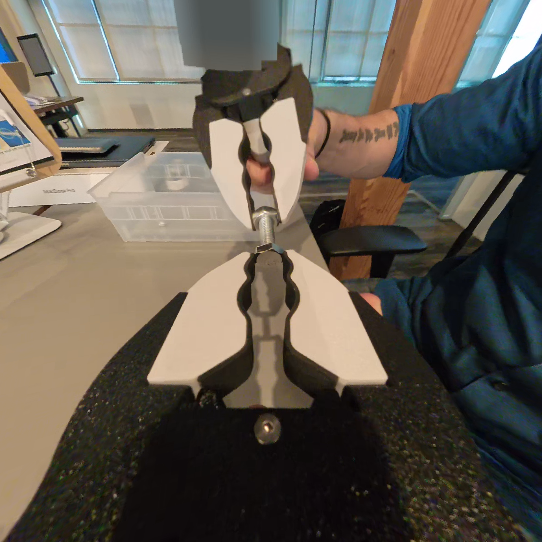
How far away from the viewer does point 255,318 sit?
0.304m

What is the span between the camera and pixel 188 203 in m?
0.365

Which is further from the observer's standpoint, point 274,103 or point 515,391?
point 515,391

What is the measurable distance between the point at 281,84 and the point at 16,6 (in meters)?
5.766

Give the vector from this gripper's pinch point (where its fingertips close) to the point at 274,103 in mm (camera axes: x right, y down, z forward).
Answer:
(3, -113, 23)

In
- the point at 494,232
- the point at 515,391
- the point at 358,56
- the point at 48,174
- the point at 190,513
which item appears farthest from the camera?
the point at 358,56

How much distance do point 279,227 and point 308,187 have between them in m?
2.266

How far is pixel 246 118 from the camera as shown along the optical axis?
0.187m

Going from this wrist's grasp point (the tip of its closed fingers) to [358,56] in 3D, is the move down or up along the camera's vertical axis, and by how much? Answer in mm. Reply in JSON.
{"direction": "up", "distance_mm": 3583}

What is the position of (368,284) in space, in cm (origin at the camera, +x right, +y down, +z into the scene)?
(21.8, 3.0, 50.7)

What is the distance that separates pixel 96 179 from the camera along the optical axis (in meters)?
0.509

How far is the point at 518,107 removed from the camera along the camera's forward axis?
0.282 m

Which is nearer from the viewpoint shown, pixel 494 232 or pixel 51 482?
pixel 51 482

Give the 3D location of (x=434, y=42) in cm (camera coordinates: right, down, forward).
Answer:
(43.9, -61.5, 61.2)

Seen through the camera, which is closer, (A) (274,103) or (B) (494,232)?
(A) (274,103)

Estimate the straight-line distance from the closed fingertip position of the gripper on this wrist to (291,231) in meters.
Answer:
0.324

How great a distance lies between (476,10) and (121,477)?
1037mm

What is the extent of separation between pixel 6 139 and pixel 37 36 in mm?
3426

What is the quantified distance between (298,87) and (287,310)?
239mm

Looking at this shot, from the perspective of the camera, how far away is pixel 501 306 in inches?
11.63

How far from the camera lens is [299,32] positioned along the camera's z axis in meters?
3.543

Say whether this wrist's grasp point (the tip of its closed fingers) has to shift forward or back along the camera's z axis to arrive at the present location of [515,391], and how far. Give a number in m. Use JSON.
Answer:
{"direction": "forward", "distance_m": 0.111}

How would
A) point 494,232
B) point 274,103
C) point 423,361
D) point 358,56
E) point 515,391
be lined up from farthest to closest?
point 358,56, point 494,232, point 515,391, point 274,103, point 423,361

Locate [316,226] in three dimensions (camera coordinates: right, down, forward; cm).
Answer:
(26.9, -26.1, 134.1)

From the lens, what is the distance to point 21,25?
3.191 metres

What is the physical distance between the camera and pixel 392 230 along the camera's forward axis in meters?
0.533

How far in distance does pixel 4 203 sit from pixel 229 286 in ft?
1.951
